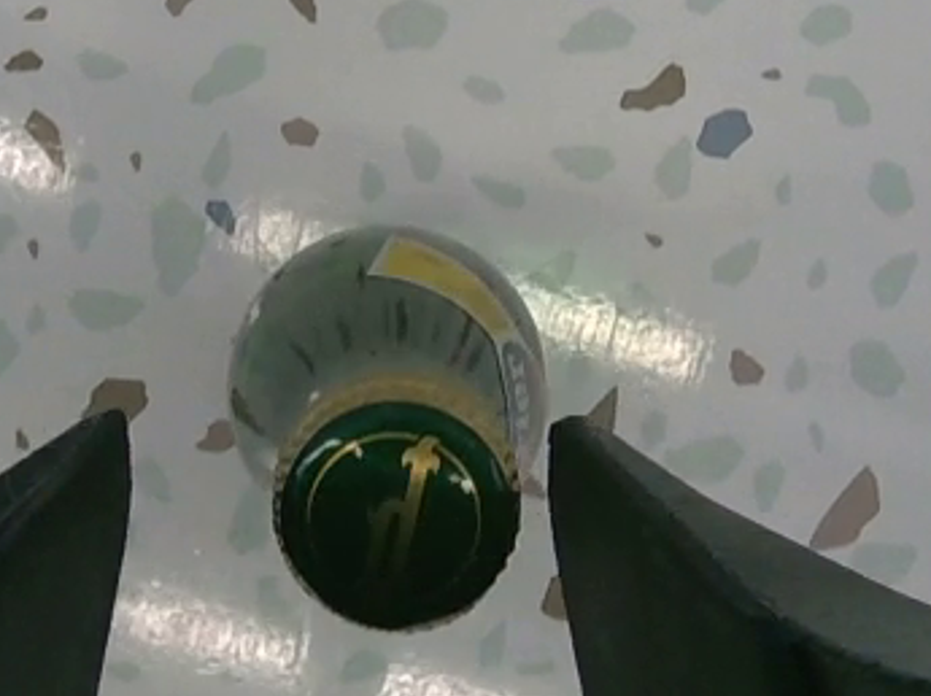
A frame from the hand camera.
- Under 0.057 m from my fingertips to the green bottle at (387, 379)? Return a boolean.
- true
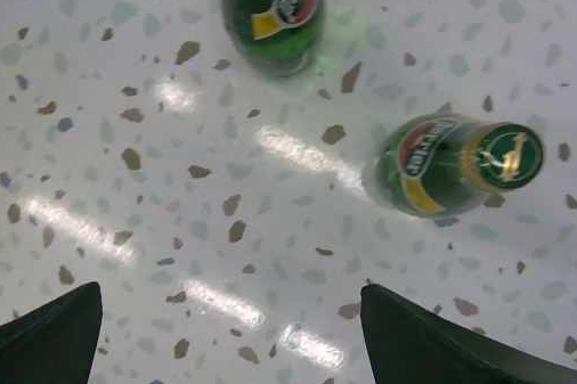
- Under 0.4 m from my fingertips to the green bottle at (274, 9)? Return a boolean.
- true
